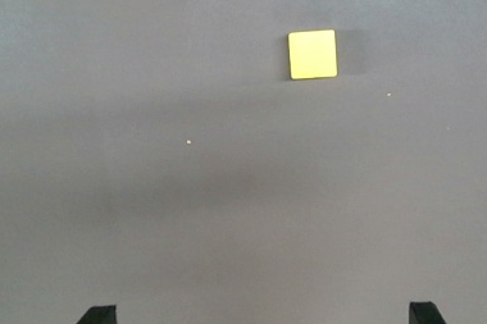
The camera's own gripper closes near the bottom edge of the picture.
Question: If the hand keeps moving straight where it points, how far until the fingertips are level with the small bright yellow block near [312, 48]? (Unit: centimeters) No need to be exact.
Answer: 38 centimeters

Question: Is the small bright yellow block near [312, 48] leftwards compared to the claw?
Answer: No

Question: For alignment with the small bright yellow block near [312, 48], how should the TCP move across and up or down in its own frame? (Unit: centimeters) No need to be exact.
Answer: Right 3 centimeters, up 11 centimeters

